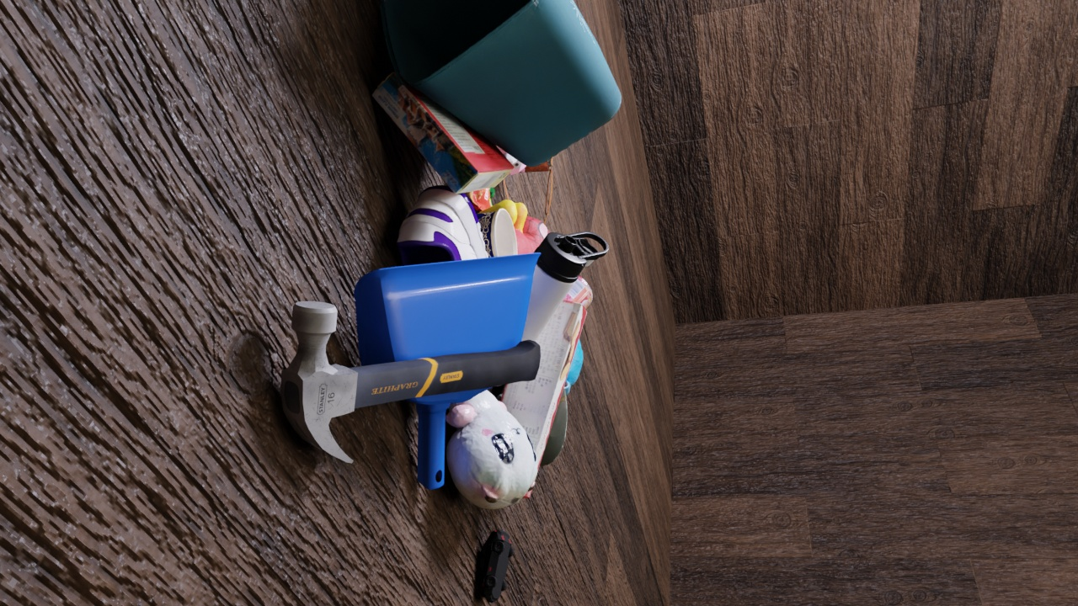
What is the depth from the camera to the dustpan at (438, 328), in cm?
82.2
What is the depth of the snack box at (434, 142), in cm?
89.1
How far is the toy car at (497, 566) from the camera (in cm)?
102.2
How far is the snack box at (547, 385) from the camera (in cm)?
105.8
